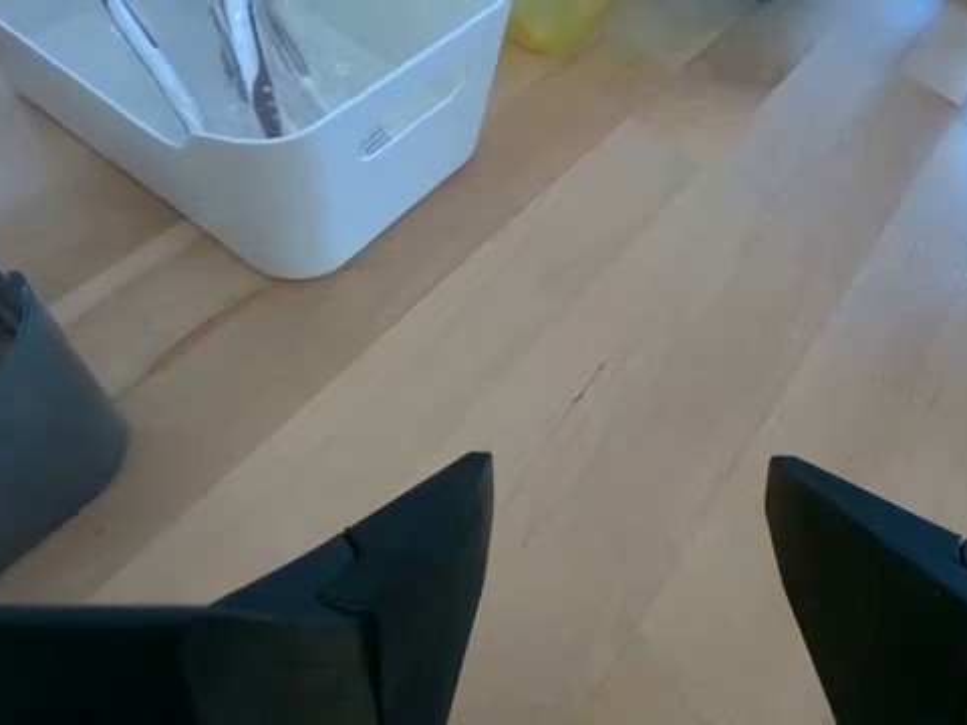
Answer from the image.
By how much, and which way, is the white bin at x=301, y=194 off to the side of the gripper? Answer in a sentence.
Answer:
The horizontal offset in the image from the tool tip to the white bin at x=301, y=194 is 97 mm left.
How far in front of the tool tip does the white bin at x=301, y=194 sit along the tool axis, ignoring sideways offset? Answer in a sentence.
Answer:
Along where the gripper points, the separation between its tips and the white bin at x=301, y=194 is 121 mm.
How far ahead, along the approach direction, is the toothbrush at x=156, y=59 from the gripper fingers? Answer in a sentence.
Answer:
The along-axis distance from the fingertips to the toothbrush at x=156, y=59 works out to 171 mm.
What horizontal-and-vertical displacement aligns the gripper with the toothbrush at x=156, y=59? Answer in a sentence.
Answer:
In the plane perpendicular to the gripper's axis, the tool must move to align with the toothbrush at x=156, y=59 by 166 mm left and 82 mm up.
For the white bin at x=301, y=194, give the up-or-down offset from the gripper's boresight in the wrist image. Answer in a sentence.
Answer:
The end-effector-frame vertical offset from the gripper line to the white bin at x=301, y=194 comes out to 37 mm up.
